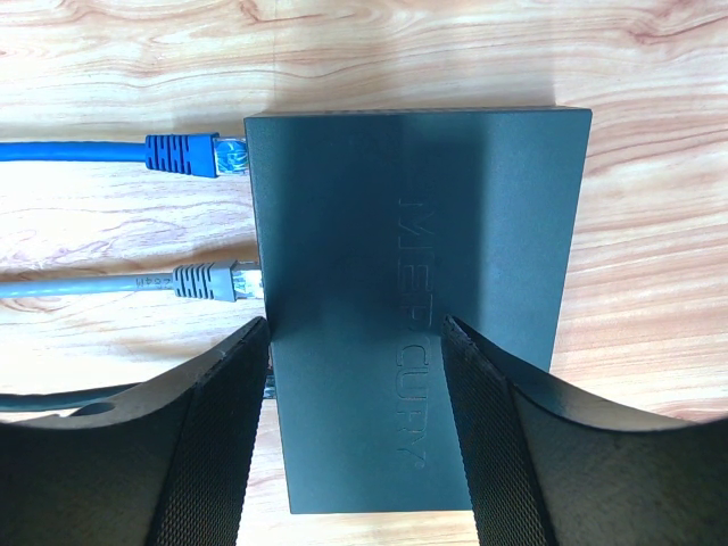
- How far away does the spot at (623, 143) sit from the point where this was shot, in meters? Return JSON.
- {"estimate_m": 0.150}
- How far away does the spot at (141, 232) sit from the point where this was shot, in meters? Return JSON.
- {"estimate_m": 0.162}
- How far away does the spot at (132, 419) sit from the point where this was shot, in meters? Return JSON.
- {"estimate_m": 0.065}
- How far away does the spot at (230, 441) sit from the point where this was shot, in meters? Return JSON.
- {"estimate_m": 0.105}
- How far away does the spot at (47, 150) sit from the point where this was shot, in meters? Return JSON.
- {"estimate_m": 0.134}
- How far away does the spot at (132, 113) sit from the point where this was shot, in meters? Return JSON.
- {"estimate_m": 0.145}
